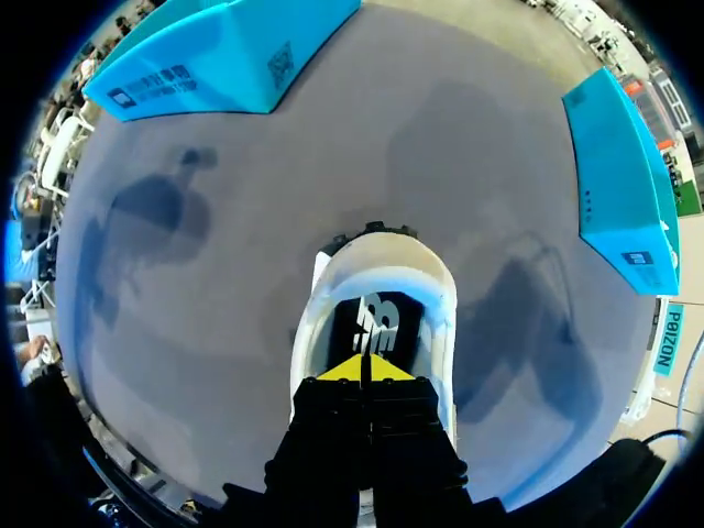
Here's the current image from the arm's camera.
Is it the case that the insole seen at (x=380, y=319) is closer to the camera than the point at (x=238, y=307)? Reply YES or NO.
YES
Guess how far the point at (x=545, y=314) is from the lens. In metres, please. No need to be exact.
Roughly 0.21 m.
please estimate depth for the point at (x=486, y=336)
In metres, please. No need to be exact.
About 0.20 m from the camera.
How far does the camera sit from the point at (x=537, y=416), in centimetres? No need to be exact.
Roughly 21 cm from the viewpoint.
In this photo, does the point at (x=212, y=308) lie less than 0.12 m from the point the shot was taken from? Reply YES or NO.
NO
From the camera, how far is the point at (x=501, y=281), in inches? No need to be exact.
About 8 in from the camera.
